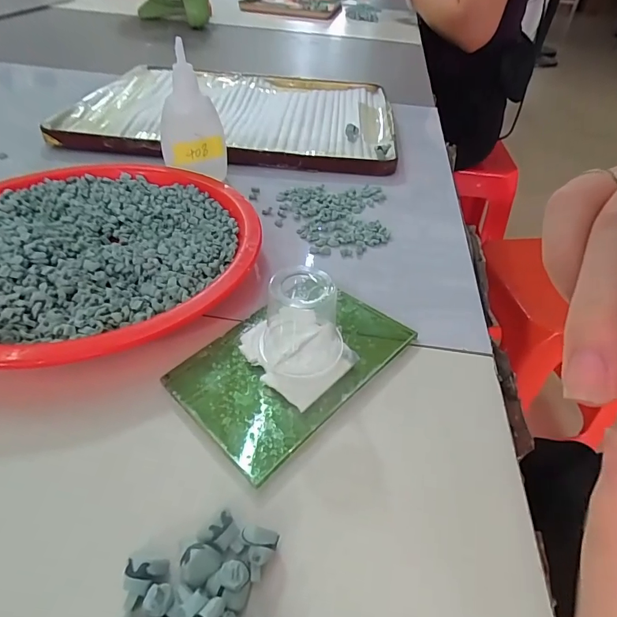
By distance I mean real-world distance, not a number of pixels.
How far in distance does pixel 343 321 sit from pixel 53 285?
144 mm

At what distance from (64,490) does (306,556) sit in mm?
87

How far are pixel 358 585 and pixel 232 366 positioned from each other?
0.314 ft

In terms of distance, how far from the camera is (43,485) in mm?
150

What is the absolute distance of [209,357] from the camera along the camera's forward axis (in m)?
0.188

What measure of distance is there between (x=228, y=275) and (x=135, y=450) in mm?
90

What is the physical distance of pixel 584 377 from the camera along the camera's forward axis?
9.6cm

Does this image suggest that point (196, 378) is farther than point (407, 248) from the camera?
No

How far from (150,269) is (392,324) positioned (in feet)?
0.429

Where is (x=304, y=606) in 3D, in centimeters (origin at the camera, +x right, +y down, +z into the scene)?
(-0.1, 8.9, 12.5)

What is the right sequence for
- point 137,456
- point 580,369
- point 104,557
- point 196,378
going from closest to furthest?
point 580,369 → point 104,557 → point 137,456 → point 196,378

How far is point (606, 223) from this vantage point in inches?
3.96

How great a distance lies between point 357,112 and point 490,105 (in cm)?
73.9

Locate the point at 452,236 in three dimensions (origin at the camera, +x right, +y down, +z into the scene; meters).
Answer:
(0.098, -0.049, 0.281)

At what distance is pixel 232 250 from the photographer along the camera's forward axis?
0.236 metres

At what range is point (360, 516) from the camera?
144 mm

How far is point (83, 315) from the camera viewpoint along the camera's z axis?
194mm

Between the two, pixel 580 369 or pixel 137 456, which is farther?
pixel 137 456

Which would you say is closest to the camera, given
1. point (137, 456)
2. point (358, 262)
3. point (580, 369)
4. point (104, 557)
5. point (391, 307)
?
point (580, 369)

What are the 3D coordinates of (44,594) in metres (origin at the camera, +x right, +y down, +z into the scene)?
(-0.078, 0.085, 0.126)

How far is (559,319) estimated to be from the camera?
0.673 m

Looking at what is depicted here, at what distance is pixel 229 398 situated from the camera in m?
0.172

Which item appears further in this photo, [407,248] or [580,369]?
[407,248]
